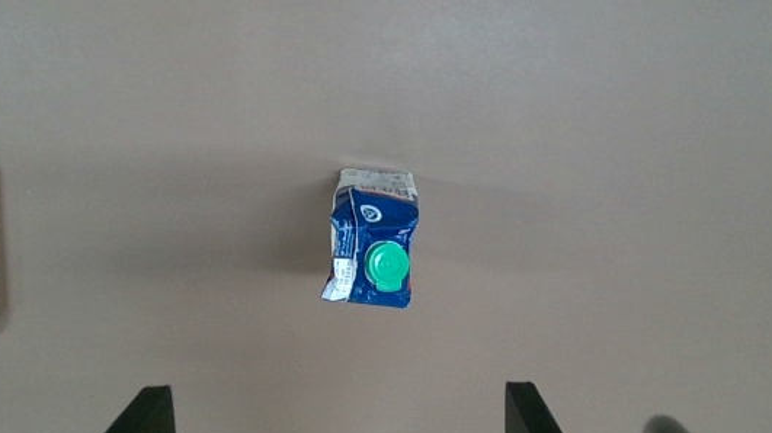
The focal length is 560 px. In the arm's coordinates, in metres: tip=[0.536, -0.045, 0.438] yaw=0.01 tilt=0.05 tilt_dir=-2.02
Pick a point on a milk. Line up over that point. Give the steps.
Milk: at (374, 256)
Where the gripper would land: (366, 212)
Offset right in the picture: about 0.006 m
Offset up in the picture: about -0.028 m
Picture right, in the arm's axes = (cos(yaw), sin(yaw)) = (cos(0.01), sin(0.01)) = (1.000, 0.010)
Picture up, in the arm's axes = (-sin(yaw), cos(yaw)) = (-0.010, 1.000)
Move = offset right * picture right + offset up * picture up = 0.006 * (1.000, 0.010) + (-0.028) * (-0.010, 1.000) = (0.006, -0.028) m
Goal = tip + move = (0.536, -0.045) + (0.006, -0.028) = (0.542, -0.073) m
Distance to move = sqrt(0.006^2 + (-0.028)^2) = 0.029 m
Lined up to begin with (within 0.02 m)? 0.029 >= 0.02, so no
